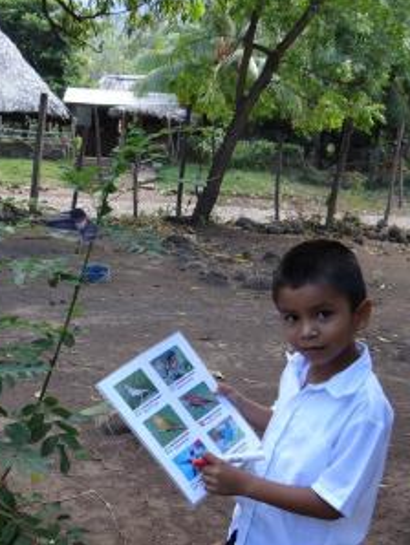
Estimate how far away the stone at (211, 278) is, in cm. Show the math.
Opposite edges: (199, 274), (228, 281)
Actual span ≈ 31.9 cm
Span in the image = √((228 - 199)² + (281 - 274)²) = 30 px
Focal length ≈ 820 px
Distance from the camera = focal length · actual span / span in the image = 820 · 31.9 / 30 = 871.9 cm
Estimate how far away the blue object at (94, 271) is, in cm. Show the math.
Opposite edges: (82, 273), (109, 273)
Actual span ≈ 26.2 cm
Span in the image = 109 - 82 = 27 px
Distance from the camera = focal length · actual span / span in the image = 820 · 26.2 / 27 = 795.7 cm
